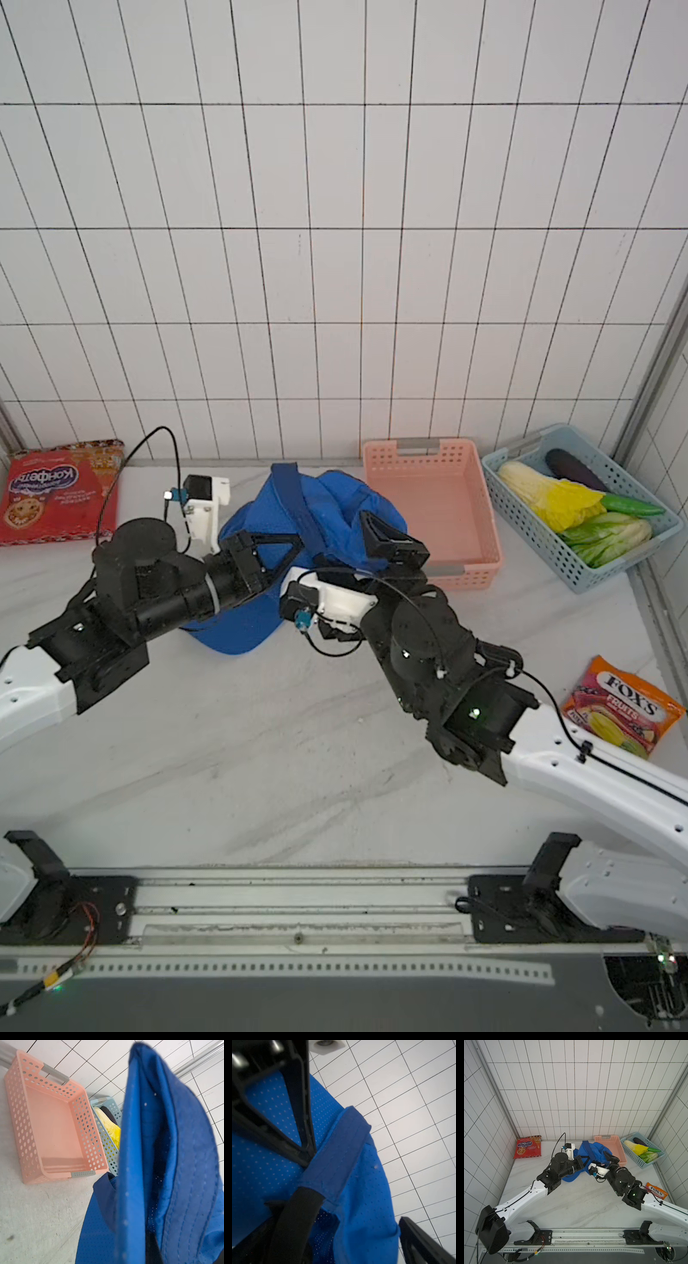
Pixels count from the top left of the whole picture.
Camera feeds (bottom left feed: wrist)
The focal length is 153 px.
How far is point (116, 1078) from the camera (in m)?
0.614
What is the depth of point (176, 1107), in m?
0.066
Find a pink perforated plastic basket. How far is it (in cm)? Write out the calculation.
Pixel: (50, 1124)
Opposite edges: (11, 1121), (90, 1105)
Apparent size = √((90 − 11)² + (1121 − 1105)²) = 81 px
Actual size ≈ 22.3 cm
Distance from the camera = focal length × actual size / apparent size = 153 × 22.3 / 81 = 42.1 cm
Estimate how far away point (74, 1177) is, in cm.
36.0
